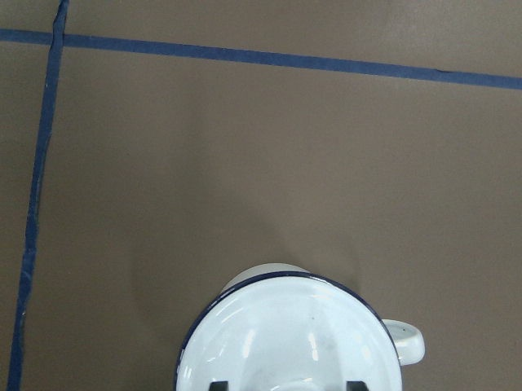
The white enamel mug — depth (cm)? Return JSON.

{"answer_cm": 17.8}

